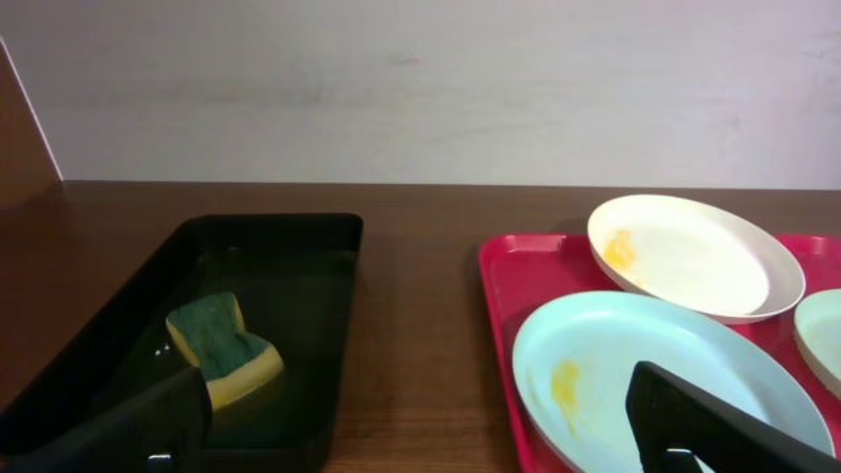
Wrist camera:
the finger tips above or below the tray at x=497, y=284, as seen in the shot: below
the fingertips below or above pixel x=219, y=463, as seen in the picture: above
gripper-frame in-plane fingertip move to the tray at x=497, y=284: 2.9 inches to the right, 5.9 inches down
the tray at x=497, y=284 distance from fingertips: 12.9 inches
